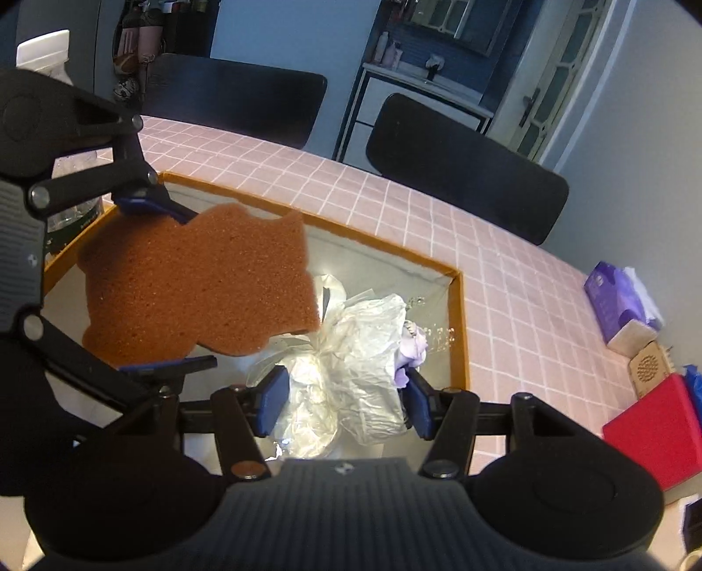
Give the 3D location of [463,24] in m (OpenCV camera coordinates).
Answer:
(0.769, -1.801, 1.515)

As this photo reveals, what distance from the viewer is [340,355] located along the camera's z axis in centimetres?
14.8

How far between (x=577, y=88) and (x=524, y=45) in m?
0.88

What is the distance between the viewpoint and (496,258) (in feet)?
1.53

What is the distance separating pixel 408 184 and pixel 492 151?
0.591 ft

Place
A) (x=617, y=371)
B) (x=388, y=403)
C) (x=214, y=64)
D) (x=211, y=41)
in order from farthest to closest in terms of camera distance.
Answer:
(x=211, y=41)
(x=214, y=64)
(x=617, y=371)
(x=388, y=403)

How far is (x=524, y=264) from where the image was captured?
486mm

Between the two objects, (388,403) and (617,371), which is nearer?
(388,403)

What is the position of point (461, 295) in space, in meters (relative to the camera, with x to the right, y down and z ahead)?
(0.067, -0.001, 0.186)

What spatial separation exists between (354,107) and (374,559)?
1.99 meters

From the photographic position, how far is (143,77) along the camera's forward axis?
6.349 feet

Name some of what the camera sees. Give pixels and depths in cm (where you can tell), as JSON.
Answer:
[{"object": "red box", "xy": [654, 431]}, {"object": "white ribbon", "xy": [352, 352], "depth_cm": 14.7}, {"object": "white cap", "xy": [43, 48]}, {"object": "purple tissue pack", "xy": [618, 302], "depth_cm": 39.2}, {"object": "pink checked cloth", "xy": [505, 273], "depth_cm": 44.5}]

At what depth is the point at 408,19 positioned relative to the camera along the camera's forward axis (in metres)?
1.57

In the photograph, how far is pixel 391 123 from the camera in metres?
0.57

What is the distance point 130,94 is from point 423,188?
9.280 ft

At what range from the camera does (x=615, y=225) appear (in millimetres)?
542

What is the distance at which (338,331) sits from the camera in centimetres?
15.5
